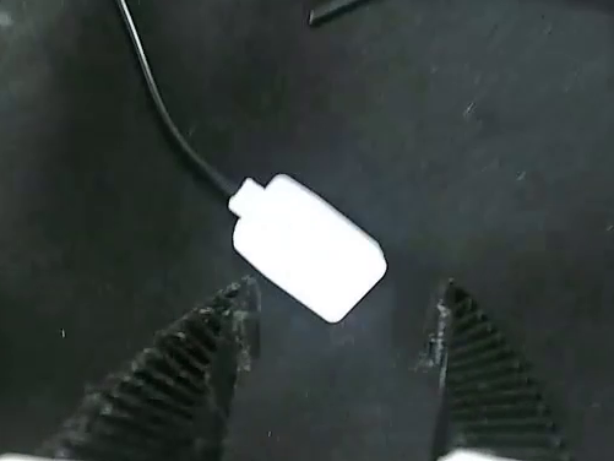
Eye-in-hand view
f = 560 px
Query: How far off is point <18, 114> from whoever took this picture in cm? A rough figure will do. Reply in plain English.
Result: The camera is 20 centimeters from point <18, 114>.
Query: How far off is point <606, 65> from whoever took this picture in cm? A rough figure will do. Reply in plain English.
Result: The camera is 20 centimeters from point <606, 65>.
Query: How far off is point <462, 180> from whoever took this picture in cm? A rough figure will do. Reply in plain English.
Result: The camera is 21 centimeters from point <462, 180>.
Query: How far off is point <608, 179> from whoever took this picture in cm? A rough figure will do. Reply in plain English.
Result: The camera is 22 centimeters from point <608, 179>.
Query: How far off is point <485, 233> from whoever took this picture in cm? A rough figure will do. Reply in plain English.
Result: The camera is 22 centimeters from point <485, 233>.
